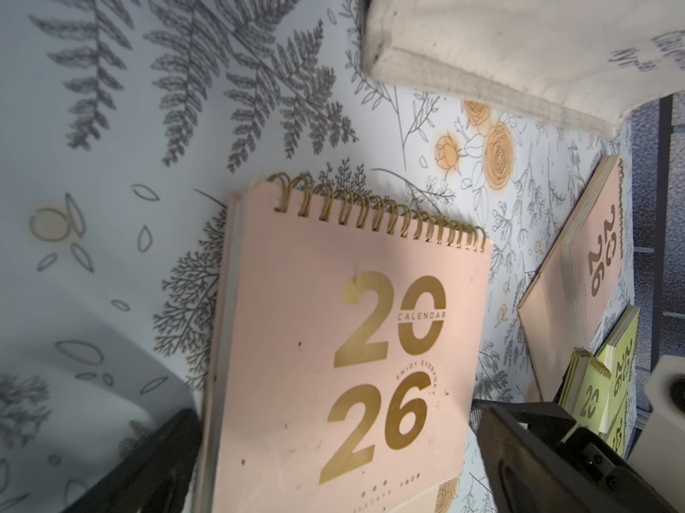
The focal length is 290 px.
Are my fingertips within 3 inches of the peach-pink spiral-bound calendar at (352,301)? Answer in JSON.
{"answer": true}
